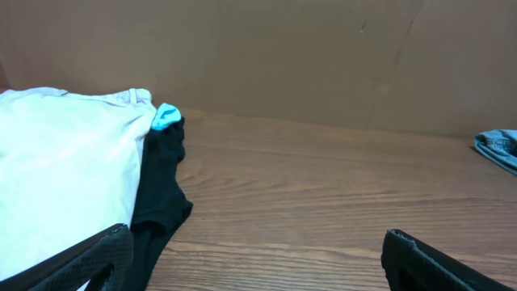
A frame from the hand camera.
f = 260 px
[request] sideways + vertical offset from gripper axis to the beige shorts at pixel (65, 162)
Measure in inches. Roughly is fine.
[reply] 9 left, then 3 down
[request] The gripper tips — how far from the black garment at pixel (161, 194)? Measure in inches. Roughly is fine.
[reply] 10
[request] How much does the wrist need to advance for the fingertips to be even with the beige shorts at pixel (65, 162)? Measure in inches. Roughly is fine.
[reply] 7
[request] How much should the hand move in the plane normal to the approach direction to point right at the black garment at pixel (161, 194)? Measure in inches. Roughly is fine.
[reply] 5 left, then 5 down
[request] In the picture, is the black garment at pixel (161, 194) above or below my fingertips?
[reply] above
